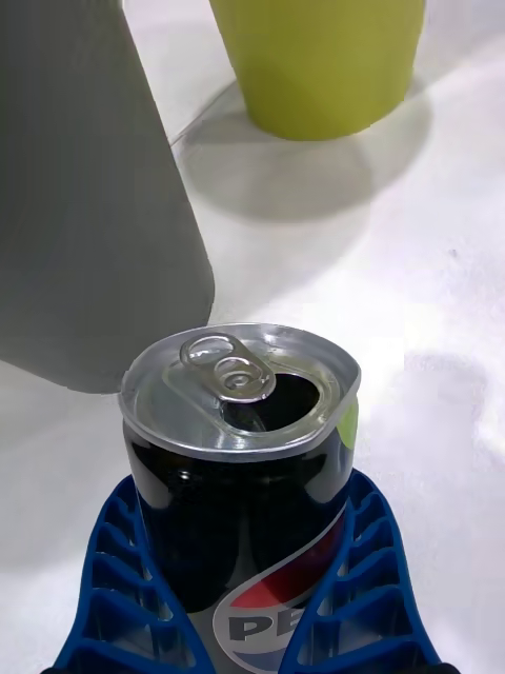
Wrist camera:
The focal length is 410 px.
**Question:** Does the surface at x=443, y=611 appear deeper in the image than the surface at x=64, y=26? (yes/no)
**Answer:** Yes

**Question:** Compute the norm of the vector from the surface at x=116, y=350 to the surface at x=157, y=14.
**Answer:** 51.8 cm

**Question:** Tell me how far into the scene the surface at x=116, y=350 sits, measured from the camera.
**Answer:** 24.5 cm

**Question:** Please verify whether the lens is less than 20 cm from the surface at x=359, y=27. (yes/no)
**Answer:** No

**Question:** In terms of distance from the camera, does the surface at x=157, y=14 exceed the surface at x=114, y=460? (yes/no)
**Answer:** Yes

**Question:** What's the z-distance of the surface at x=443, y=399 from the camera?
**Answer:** 24.8 cm

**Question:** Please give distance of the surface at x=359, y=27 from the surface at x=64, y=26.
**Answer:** 23.8 cm

